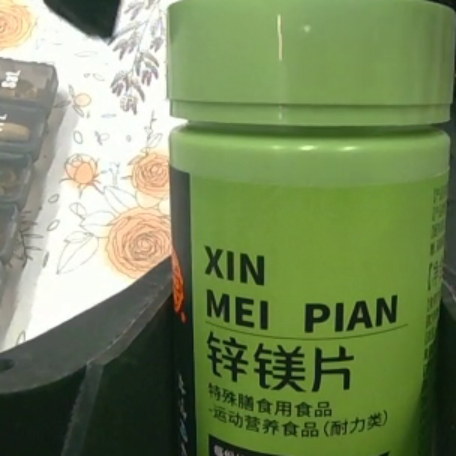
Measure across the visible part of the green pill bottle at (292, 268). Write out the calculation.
True size: about 4.4 cm
Edges: (174, 268), (441, 268)
Apparent size = 441 - 174 = 267 px
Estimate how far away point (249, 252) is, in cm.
8.6
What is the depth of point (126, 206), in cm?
31.4
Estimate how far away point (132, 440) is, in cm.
8.9
